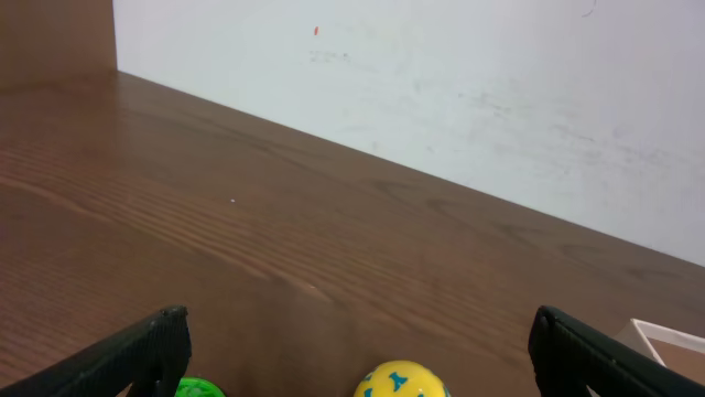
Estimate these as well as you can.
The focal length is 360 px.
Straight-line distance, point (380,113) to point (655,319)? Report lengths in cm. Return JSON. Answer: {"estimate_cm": 46.1}
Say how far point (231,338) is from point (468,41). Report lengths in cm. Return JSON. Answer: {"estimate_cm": 48.1}
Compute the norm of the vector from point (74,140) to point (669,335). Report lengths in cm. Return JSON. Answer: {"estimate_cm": 60.5}
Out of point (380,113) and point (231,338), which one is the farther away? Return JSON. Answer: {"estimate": "point (380,113)"}
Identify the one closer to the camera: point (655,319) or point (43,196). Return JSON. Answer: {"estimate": "point (43,196)"}
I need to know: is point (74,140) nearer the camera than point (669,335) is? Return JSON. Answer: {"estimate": false}
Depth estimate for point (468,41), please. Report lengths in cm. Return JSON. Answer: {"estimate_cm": 50.9}
